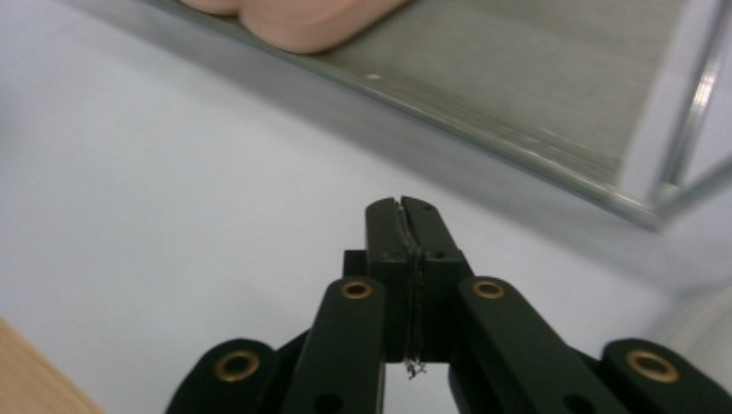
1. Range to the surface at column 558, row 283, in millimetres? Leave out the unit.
211
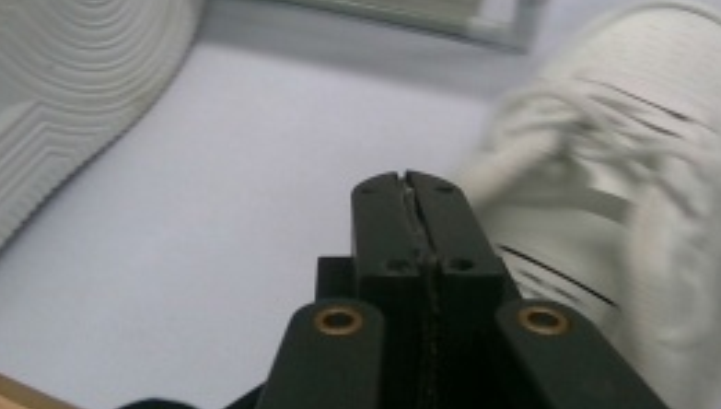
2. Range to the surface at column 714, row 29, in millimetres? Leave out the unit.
202
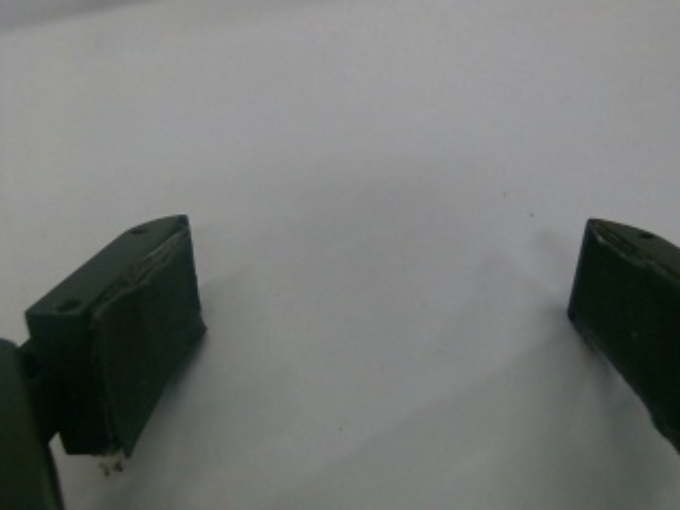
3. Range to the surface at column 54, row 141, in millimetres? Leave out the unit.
136
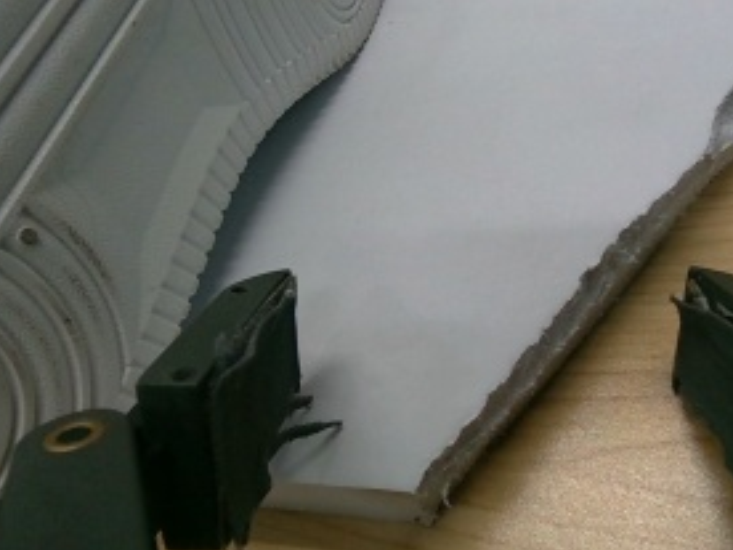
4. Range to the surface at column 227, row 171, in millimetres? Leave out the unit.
134
